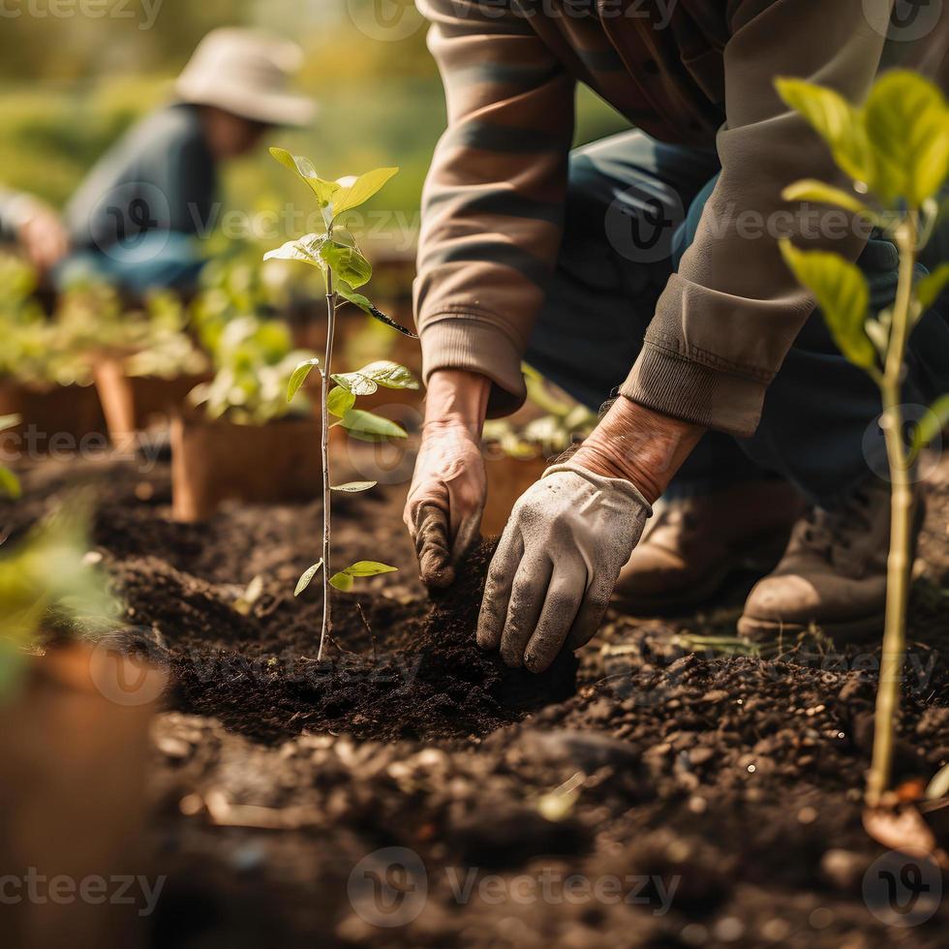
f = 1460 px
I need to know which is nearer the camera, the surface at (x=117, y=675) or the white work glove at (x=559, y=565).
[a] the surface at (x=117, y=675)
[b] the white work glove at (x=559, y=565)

[a]

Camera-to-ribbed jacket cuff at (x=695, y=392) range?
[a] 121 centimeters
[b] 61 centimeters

[a]

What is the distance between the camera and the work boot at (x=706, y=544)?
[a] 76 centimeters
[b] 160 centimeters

[b]

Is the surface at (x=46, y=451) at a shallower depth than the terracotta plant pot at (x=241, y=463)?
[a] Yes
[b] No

[b]

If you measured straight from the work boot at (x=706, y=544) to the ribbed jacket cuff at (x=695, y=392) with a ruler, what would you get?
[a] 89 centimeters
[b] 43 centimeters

[b]

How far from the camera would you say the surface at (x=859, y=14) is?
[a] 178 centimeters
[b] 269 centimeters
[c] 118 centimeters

[c]

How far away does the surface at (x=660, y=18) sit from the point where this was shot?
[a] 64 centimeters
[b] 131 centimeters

[b]

